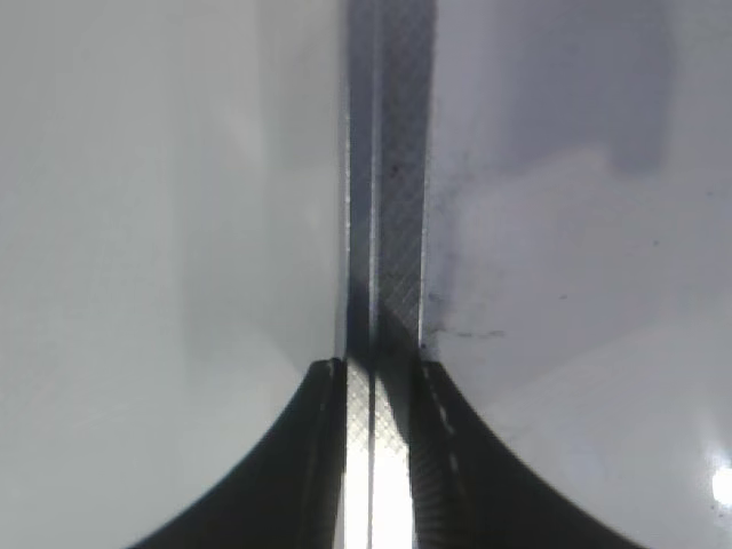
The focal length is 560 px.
(1) What's the 3D distance point [126, 153] to point [392, 80]? Roughly is fine.
Solution: Roughly 5 centimetres in a straight line.
(2) Find the depth of point [392, 80]. Roughly is fine.
Solution: The camera is 10 centimetres from point [392, 80].
(3) Depth to point [289, 337], please. Roughly is fine.
Solution: 11 centimetres or so.
(4) So how far away from us is point [575, 279] in this picture? Roughly is fine.
Solution: Around 11 centimetres.
(5) how far is it point [289, 337] to point [575, 279]
Roughly is fine.
Solution: Roughly 6 centimetres in a straight line.
